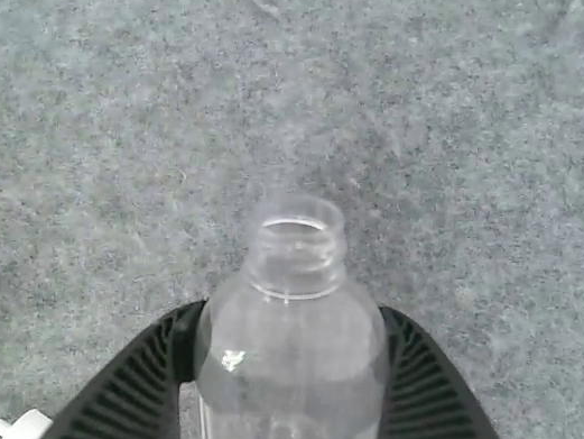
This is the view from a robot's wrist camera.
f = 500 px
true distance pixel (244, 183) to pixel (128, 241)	6.1 centimetres
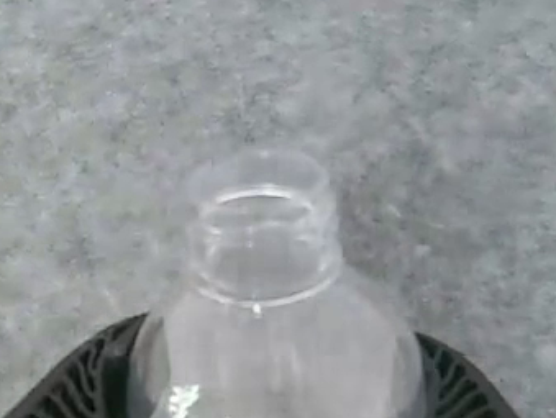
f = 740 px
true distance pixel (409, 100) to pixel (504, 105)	3.6 centimetres
